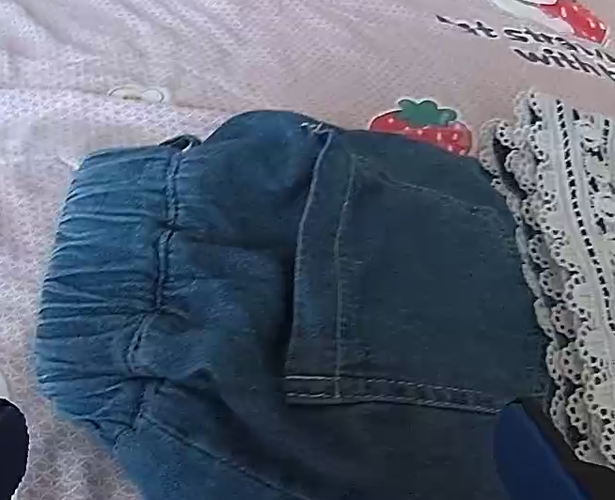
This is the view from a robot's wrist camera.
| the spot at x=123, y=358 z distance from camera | 14.1 centimetres |
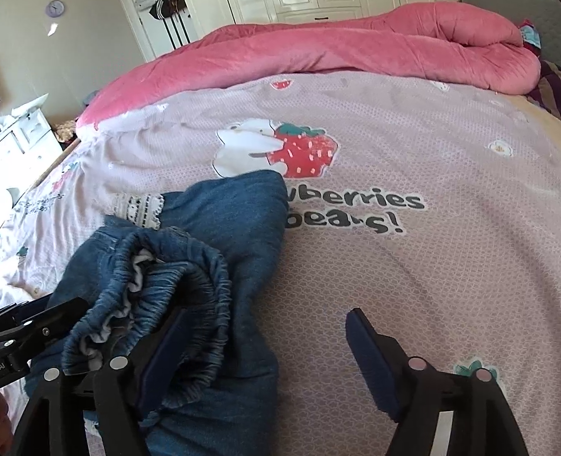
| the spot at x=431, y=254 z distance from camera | 15.5 centimetres |
